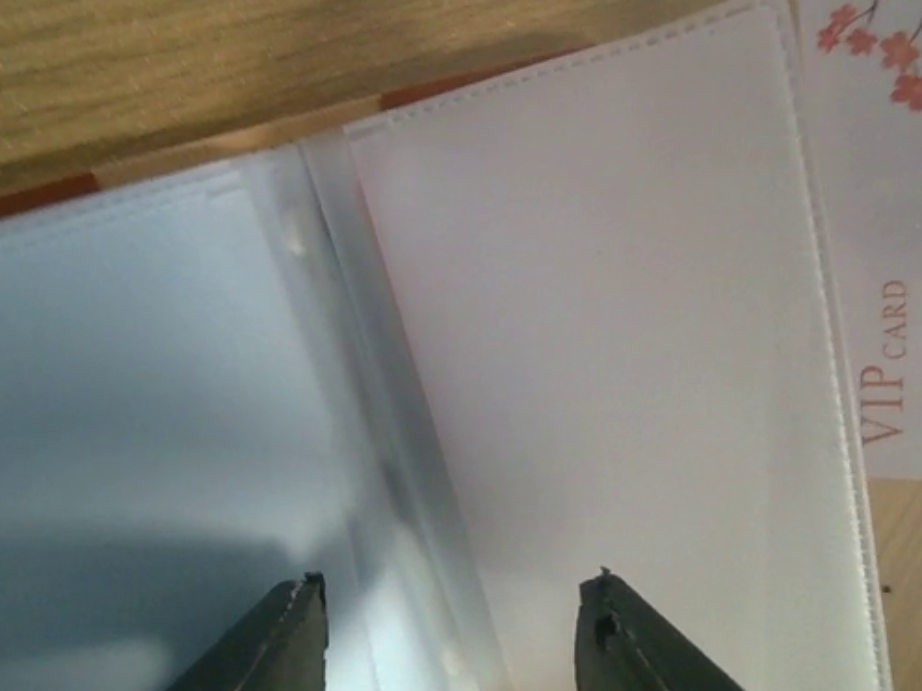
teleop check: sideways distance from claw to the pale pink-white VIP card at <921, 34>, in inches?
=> 2.5 in right
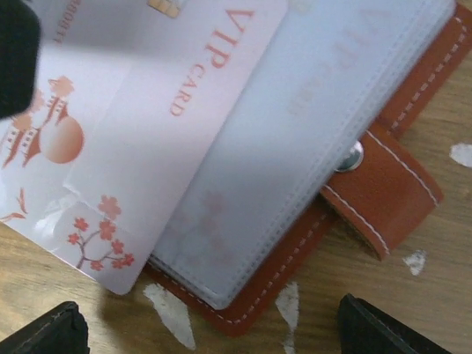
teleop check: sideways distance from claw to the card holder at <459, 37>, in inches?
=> 2.4 in right
